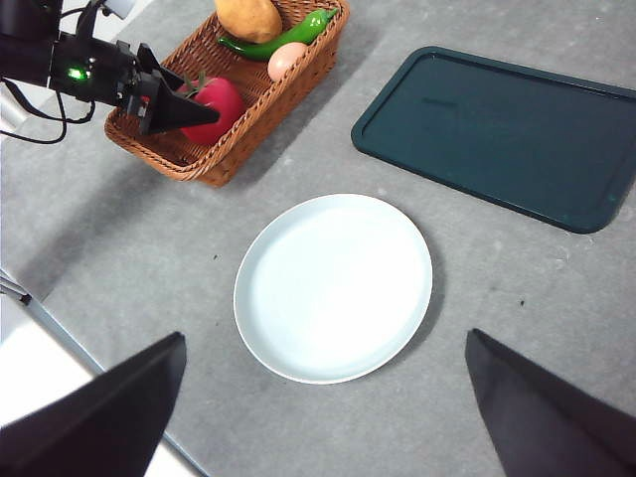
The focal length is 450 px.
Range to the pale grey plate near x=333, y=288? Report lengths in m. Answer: 0.413 metres
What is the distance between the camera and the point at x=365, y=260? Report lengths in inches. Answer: 16.4 inches
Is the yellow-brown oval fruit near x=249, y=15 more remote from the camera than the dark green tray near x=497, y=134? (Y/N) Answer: Y
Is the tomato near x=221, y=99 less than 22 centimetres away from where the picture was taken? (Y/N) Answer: N
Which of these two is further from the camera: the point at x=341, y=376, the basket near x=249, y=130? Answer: the basket near x=249, y=130
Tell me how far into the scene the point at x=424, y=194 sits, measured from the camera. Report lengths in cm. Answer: 44.1 centimetres
